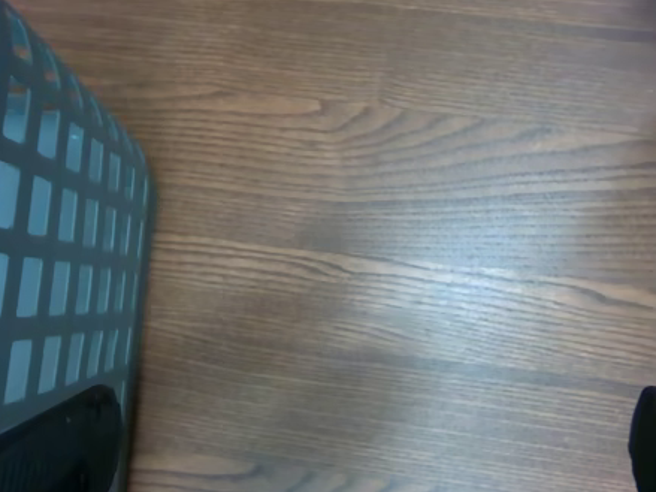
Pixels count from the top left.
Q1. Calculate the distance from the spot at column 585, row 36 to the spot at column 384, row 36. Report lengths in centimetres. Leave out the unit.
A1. 16.5

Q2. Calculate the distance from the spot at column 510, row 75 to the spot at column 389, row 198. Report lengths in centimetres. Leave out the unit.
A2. 14.2

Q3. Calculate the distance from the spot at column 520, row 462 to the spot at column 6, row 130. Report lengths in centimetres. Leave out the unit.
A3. 36.5

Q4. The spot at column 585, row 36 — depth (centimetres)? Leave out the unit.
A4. 37.9

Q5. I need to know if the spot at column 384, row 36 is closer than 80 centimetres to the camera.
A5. yes

